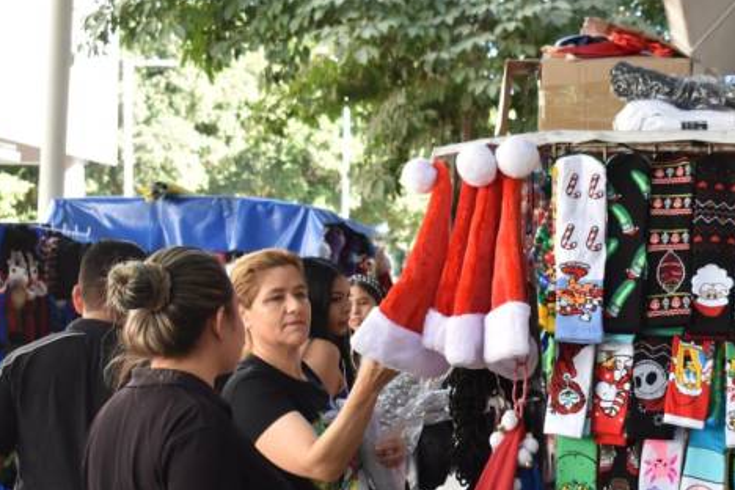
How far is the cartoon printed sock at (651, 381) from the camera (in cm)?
407.0
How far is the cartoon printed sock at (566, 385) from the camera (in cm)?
406.6
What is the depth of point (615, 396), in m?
4.074
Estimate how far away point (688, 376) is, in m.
4.004
